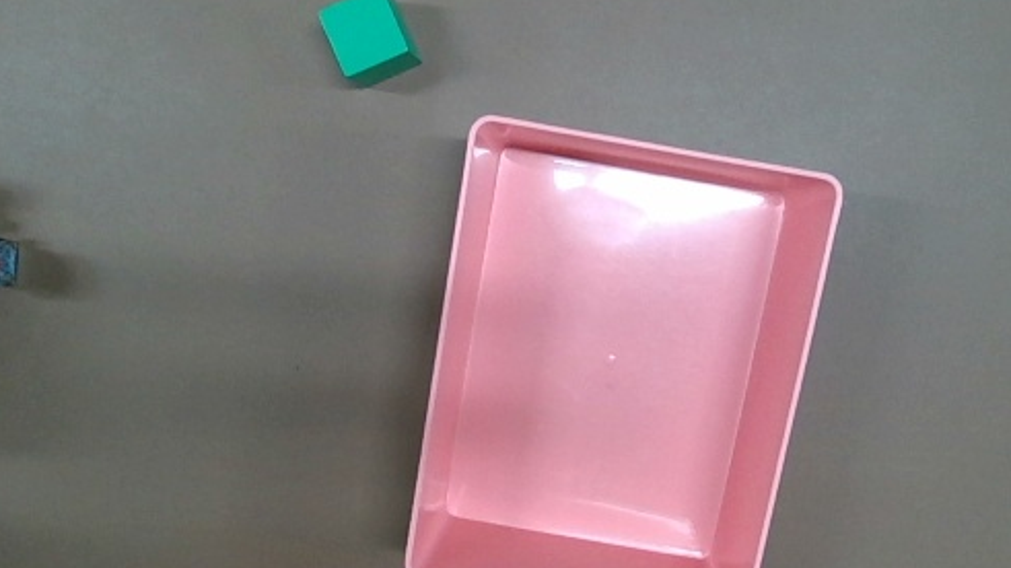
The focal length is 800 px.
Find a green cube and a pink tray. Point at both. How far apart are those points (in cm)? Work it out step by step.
Green cube: pixel (363, 25), depth ≈ 54.4 cm
Pink tray: pixel (633, 297), depth ≈ 61.5 cm
Difference in the image plane ≈ 26.5 cm
Depth difference = 61.5 − 54.4 = 7.1 cm
Distance = √(difference in the image plane² + depth difference²) = √(26.5² + 7.1²) = 27.4 cm
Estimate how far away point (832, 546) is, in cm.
64.2
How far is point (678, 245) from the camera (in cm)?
60.8
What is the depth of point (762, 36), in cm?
58.4
